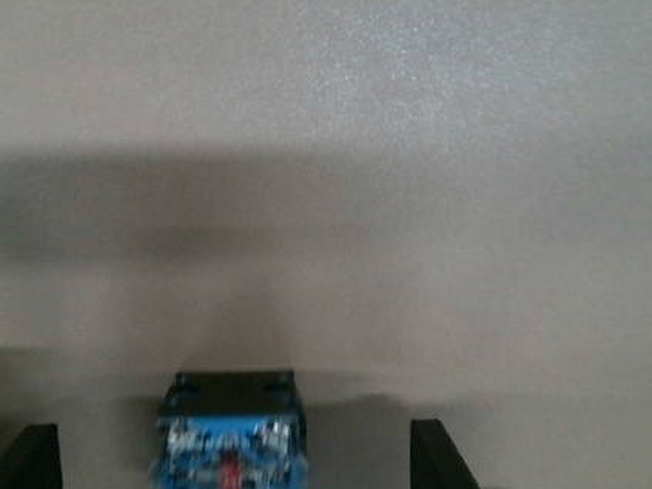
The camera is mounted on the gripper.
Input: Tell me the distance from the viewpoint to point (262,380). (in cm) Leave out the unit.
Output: 16.2
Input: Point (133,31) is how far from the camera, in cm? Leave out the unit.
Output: 14.9
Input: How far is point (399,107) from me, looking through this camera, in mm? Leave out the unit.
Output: 159
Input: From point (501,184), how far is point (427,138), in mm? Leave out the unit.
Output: 24
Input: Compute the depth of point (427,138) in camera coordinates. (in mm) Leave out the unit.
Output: 161
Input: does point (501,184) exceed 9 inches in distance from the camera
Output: No.
